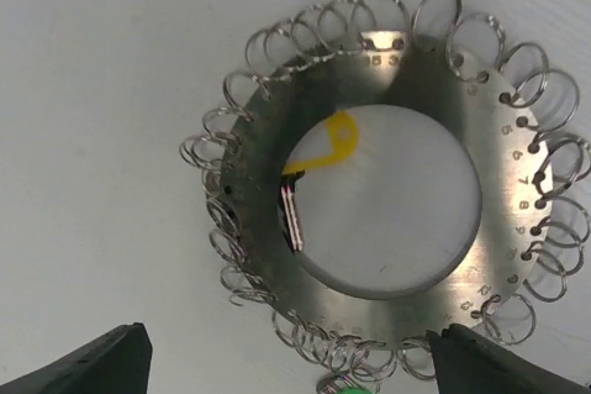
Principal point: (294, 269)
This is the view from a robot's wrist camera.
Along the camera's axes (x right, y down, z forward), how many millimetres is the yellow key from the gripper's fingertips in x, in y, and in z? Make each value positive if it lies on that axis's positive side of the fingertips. (13, -67, 81)
